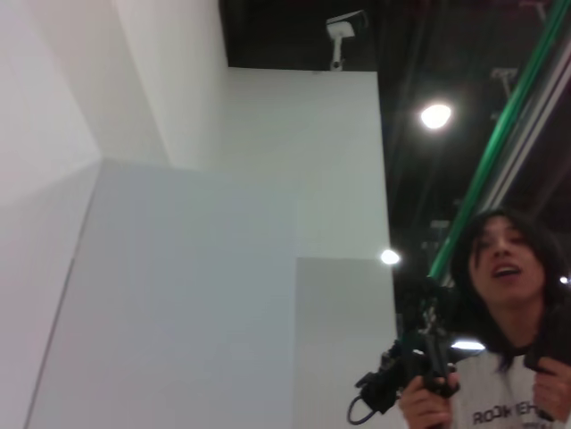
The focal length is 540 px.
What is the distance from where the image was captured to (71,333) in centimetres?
87.6

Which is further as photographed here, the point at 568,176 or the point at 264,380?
the point at 568,176

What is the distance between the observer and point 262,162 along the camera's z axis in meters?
2.369

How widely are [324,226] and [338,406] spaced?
0.706 meters

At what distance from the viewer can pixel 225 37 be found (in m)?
2.644

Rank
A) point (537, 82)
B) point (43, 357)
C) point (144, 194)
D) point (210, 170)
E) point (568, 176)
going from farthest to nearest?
point (568, 176) → point (537, 82) → point (210, 170) → point (144, 194) → point (43, 357)

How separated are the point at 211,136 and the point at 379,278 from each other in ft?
3.096

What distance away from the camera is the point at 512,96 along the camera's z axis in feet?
11.414

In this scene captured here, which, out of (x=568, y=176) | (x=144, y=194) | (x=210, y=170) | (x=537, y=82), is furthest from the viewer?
(x=568, y=176)

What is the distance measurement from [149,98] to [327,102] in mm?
1275

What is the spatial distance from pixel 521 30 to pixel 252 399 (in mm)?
3306

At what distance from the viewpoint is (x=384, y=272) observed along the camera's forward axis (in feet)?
6.743

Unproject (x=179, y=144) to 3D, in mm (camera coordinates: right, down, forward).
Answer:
(-332, -239, 1806)

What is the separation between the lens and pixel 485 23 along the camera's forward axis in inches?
132.70

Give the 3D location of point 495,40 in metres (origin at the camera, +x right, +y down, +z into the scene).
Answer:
(1.360, -1.108, 3.458)

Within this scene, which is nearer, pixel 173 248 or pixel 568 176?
pixel 173 248

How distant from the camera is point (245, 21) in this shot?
2.564 metres

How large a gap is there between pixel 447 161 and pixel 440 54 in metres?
1.034

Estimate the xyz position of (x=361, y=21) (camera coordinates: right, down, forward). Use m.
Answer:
(0.377, -0.894, 2.514)

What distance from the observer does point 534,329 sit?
1063 mm

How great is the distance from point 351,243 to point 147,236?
124.6 centimetres

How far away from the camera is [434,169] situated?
14.559 ft

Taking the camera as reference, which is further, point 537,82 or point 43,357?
point 537,82
